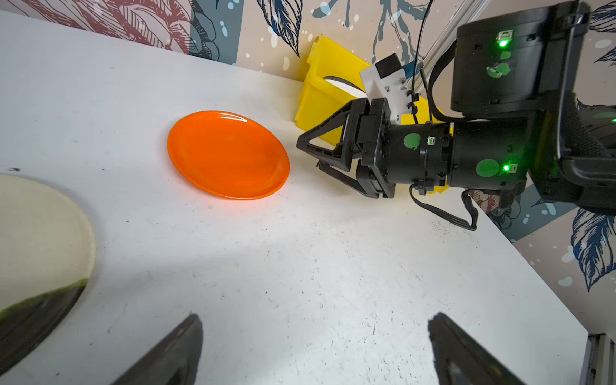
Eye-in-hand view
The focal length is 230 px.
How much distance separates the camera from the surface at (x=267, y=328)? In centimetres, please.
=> About 21.4 centimetres.
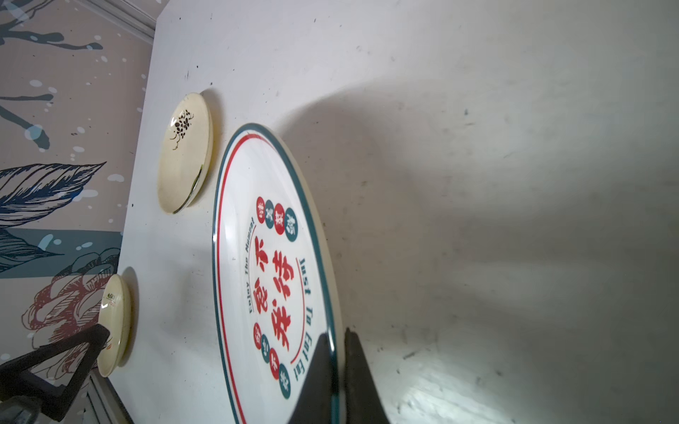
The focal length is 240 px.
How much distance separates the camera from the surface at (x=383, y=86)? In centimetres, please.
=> About 15.7 centimetres.
